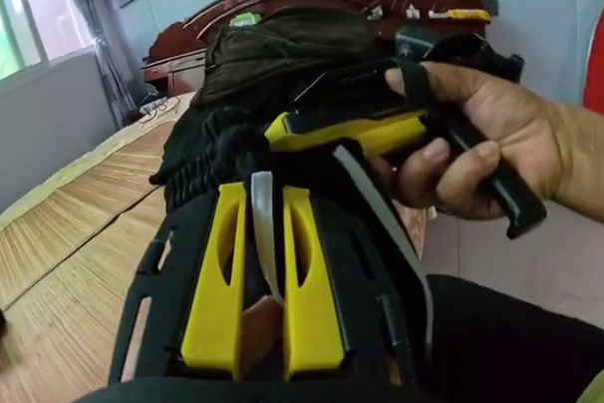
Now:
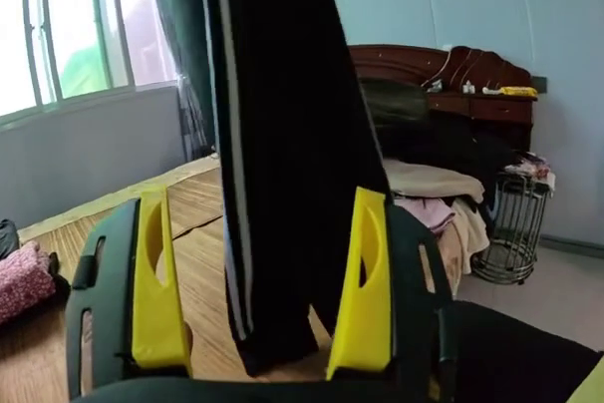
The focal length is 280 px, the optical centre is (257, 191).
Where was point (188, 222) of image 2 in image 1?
[115, 206]
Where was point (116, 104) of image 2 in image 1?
[31, 84]
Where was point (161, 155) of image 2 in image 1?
[90, 129]
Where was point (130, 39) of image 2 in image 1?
[37, 12]
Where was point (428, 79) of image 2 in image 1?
[366, 6]
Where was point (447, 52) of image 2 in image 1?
out of view
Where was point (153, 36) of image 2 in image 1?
[64, 3]
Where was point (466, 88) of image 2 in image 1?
[410, 12]
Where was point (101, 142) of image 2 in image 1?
[22, 130]
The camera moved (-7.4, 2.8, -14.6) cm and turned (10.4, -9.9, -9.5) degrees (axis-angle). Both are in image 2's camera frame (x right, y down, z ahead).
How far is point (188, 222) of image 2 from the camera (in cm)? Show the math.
Same point in image 1: (115, 206)
Lens distortion: too large to triangulate
Depth by eye ≈ 112.0 cm
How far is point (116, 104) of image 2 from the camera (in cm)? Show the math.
Same point in image 1: (31, 84)
Lens distortion: too large to triangulate
Depth by eye ≈ 233.7 cm
